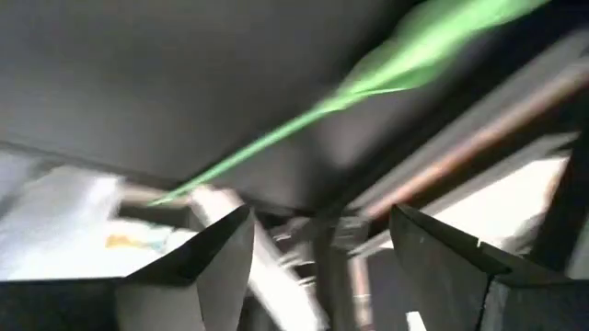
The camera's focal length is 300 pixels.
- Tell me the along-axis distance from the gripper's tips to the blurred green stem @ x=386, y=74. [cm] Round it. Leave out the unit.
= 3
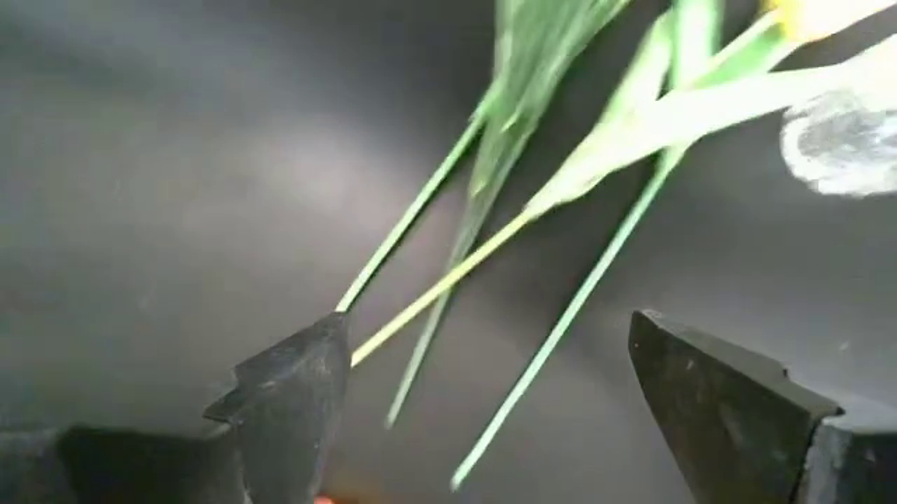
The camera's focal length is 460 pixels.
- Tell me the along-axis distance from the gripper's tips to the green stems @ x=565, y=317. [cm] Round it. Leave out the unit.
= 9
